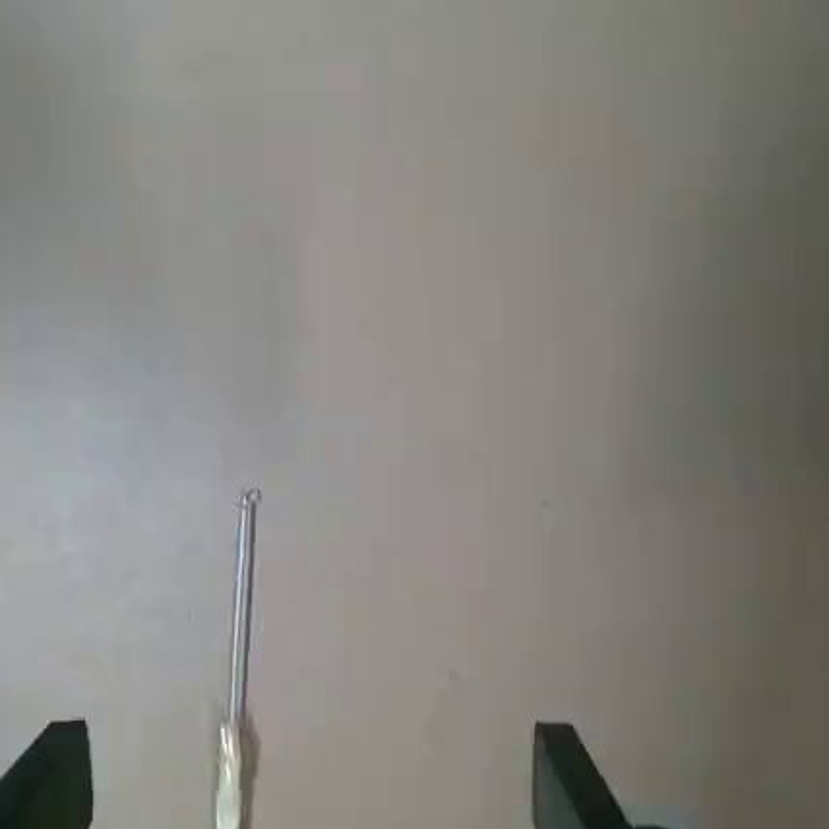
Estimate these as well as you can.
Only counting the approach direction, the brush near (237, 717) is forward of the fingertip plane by 16.8 cm.
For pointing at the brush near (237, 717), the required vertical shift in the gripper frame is down.
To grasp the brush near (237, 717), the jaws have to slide left.
